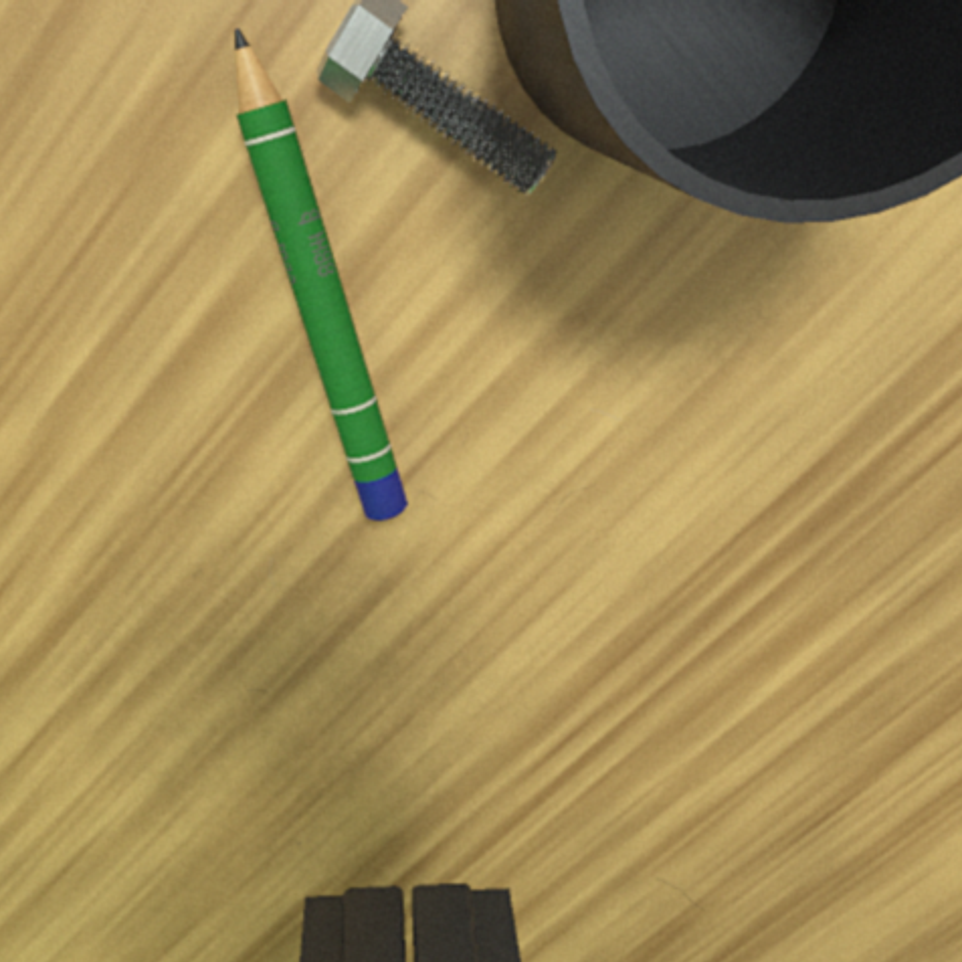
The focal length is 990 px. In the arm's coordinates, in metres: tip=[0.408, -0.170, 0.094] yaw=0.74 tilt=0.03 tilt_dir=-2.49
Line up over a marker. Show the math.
Marker: pixel (316, 285)
Going straight down, the gripper lands at: (406, 508)
Gap right in the image ≈ -0.018 m
Gap up in the image ≈ 0.059 m
Image right, in the arm's axes = (cos(yaw), sin(yaw)) = (cos(0.74), sin(0.74)) = (0.738, 0.674)
Image up, in the arm's axes = (-sin(yaw), cos(yaw)) = (-0.674, 0.738)
Move = gap right × image right + gap up × image up = -0.018 × (0.738, 0.674) + 0.059 × (-0.674, 0.738) = (-0.053, 0.031) m
New position = tip + move = (0.408, -0.170) + (-0.053, 0.031) = (0.355, -0.139) m
Length of the move = √((-0.053)² + 0.031²) = 0.061 m
Lined up already (within 0.02 m)? 0.061 ≥ 0.02, so no
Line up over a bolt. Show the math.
Bolt: pixel (431, 93)
Going straight down, the gripper lands at: (406, 508)
Gap right in the image ≈ 0.008 m
Gap up in the image ≈ 0.098 m
Image right, in the arm's axes = (cos(yaw), sin(yaw)) = (cos(0.74), sin(0.74)) = (0.738, 0.674)
Image up, in the arm's axes = (-sin(yaw), cos(yaw)) = (-0.674, 0.738)
Move = gap right × image right + gap up × image up = 0.008 × (0.738, 0.674) + 0.098 × (-0.674, 0.738) = (-0.060, 0.078) m
New position = tip + move = (0.408, -0.170) + (-0.060, 0.078) = (0.348, -0.092) m
Length of the move = √((-0.060)² + 0.078²) = 0.098 m
Lined up already (within 0.02 m)? 0.098 ≥ 0.02, so no
